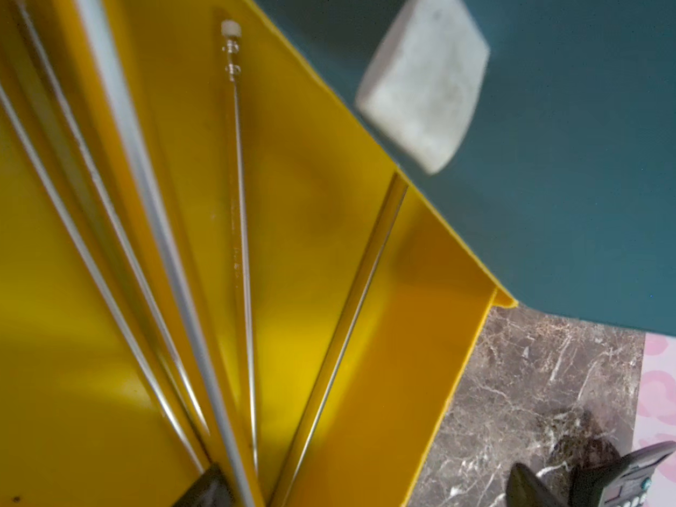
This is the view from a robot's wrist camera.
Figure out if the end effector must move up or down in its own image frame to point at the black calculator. down
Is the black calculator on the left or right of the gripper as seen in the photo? right
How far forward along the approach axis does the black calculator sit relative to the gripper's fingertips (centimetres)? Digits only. 13.9
